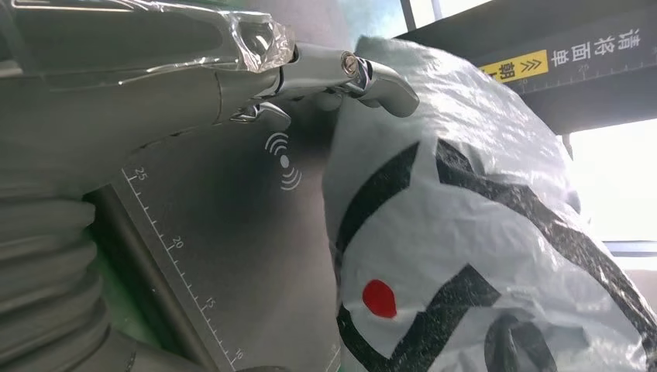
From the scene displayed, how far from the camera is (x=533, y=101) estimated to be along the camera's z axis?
0.33 metres
